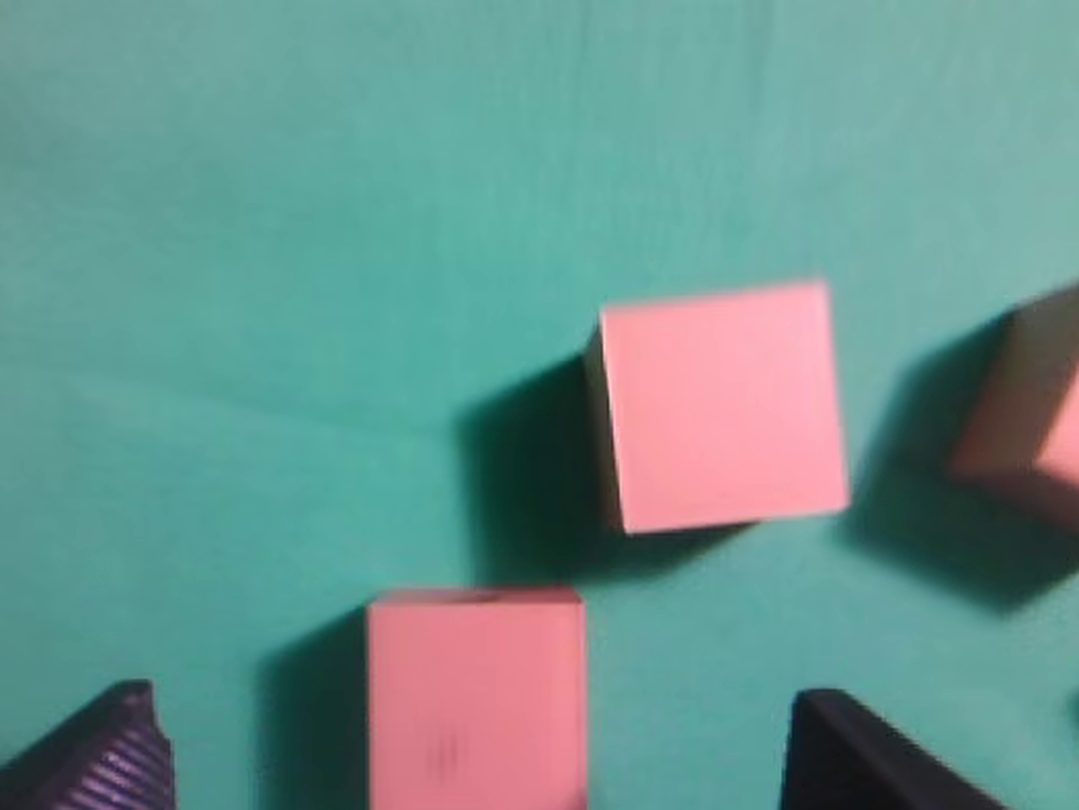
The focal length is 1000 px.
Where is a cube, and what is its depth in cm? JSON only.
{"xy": [472, 671], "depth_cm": 13.5}
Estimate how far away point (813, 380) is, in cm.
13.4
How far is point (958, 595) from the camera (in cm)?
16.4
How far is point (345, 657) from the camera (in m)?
0.166
